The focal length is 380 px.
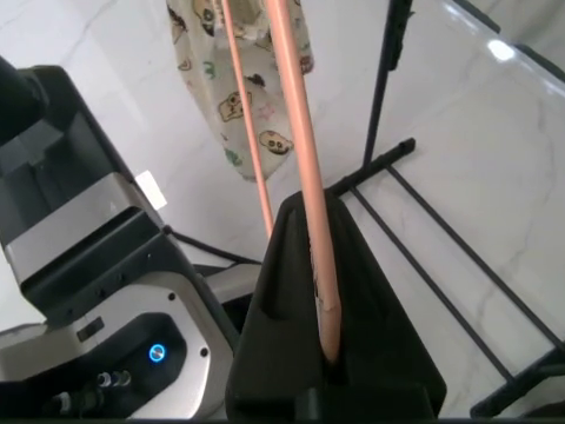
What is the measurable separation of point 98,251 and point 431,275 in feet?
3.182

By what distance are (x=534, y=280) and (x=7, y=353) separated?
1223mm

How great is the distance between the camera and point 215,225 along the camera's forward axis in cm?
121.4

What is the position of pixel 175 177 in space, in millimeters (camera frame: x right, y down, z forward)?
(-365, -119, 1298)

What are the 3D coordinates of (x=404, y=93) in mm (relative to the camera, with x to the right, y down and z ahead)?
(444, -432, 1392)

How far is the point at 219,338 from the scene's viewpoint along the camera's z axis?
0.343 metres

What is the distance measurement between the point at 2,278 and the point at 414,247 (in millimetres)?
1296

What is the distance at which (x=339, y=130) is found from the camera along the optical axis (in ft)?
4.424

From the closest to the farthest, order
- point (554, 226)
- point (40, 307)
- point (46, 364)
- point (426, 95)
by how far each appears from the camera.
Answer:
1. point (46, 364)
2. point (40, 307)
3. point (554, 226)
4. point (426, 95)

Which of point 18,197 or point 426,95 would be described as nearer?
point 18,197

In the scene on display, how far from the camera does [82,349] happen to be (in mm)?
338

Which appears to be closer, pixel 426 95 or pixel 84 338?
pixel 84 338

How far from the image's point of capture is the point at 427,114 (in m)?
1.344

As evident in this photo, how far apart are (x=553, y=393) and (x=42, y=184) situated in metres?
1.197

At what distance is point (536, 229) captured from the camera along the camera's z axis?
1.143m

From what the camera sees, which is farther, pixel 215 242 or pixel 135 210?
pixel 215 242

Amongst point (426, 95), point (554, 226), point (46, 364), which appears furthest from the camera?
point (426, 95)

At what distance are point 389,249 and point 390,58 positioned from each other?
561 mm

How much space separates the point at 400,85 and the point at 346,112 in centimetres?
23.5

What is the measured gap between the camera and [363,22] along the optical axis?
5.080 ft

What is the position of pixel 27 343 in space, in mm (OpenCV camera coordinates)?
(-219, 113, 320)

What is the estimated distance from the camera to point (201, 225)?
3.992 feet

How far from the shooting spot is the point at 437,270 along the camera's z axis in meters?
1.115
